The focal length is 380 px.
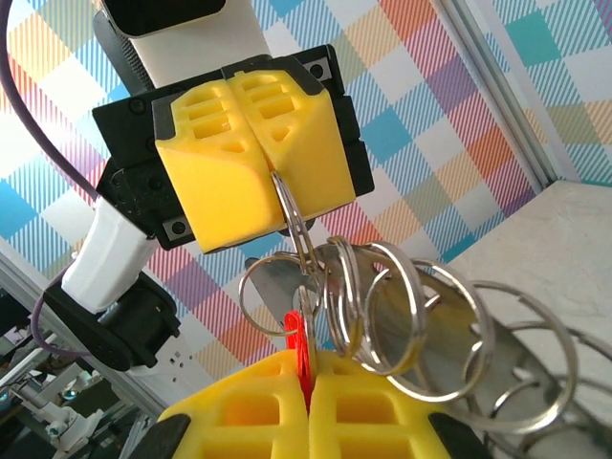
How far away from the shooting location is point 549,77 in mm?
667

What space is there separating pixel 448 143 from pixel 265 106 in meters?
0.794

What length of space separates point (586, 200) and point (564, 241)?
0.116m

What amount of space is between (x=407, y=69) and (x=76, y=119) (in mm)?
661

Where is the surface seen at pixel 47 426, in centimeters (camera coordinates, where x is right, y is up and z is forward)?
(-83.1, -63.9, 121.8)

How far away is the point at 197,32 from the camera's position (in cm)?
14.2

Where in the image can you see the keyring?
[403,306]

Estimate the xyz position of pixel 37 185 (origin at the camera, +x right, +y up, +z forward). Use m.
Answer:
(-0.516, 0.090, 0.728)

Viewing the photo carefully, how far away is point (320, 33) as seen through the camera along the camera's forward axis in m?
0.730

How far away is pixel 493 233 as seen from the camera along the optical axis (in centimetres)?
78.8

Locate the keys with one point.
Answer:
(273, 277)

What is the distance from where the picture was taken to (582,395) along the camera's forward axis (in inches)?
17.10

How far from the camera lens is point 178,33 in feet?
0.458

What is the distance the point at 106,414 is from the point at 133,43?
4.899 ft

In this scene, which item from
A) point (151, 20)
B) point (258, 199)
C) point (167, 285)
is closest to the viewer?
point (258, 199)

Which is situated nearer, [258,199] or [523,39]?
[258,199]

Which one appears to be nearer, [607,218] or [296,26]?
[607,218]

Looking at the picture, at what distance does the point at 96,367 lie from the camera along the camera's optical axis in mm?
682

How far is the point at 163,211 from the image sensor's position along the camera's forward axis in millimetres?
162
